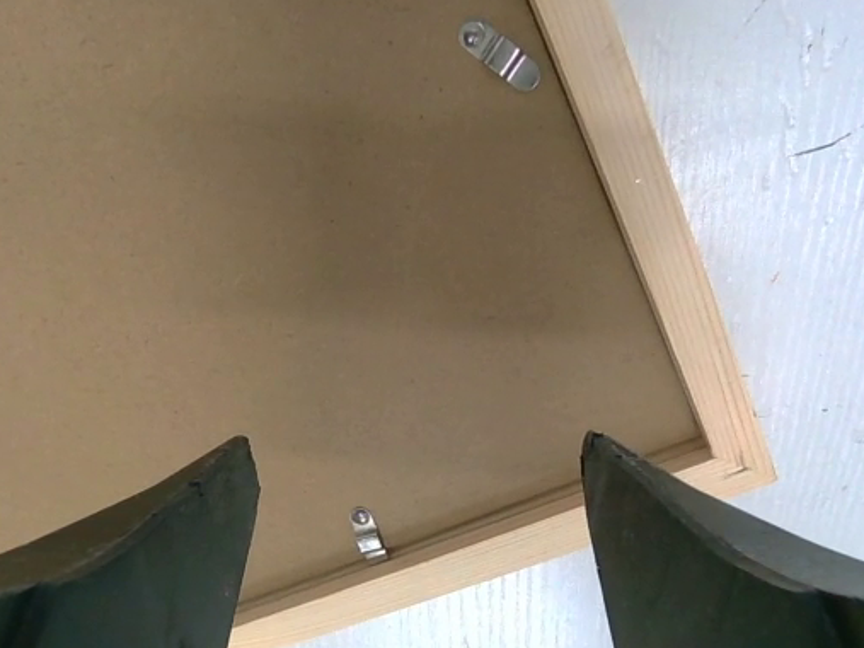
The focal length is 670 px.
Question: How far to go forward till I'm level with the small metal clip near (489,48), in cm? Round it.
Answer: 9 centimetres

Question: Does the ray from the fingers go within 3.7 centimetres of the small metal clip near (489,48)? Write 1 for yes and 0 for no.
Answer: 0

